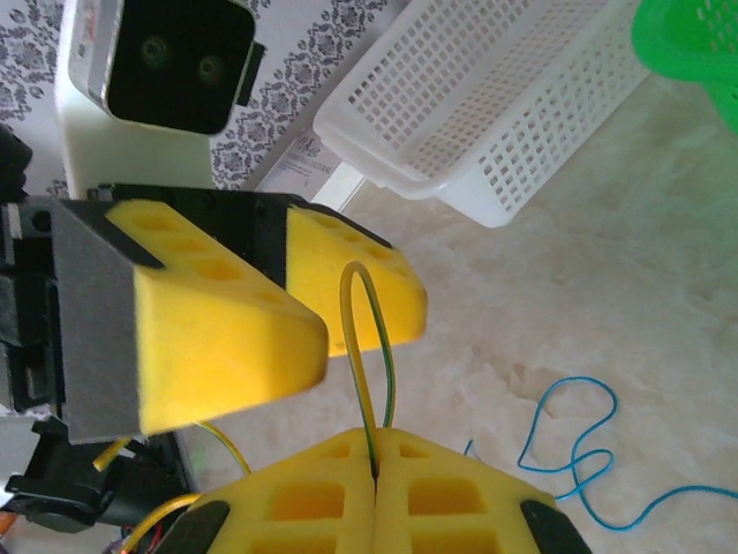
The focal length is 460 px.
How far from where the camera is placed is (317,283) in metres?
0.155

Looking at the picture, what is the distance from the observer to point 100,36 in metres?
0.120

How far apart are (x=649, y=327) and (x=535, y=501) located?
250mm

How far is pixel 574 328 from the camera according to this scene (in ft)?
0.973

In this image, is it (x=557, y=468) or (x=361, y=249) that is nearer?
(x=361, y=249)

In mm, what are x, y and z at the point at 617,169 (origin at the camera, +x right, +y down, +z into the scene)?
(187, -85, 338)

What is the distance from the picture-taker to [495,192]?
0.334m

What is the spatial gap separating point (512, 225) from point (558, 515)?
0.337m

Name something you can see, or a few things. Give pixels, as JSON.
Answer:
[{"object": "yellow-green wire", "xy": [356, 356]}]

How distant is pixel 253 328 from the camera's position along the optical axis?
0.088 m

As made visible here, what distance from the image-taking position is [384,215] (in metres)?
0.497

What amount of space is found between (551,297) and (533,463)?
11.4cm

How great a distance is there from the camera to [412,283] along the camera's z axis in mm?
138

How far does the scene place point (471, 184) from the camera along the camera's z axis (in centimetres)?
31.0

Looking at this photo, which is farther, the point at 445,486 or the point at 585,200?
the point at 585,200

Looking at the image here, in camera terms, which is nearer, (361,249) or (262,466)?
(361,249)

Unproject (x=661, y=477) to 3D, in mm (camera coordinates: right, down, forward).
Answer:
(149, 99, 228)

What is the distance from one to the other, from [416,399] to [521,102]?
22.0 cm
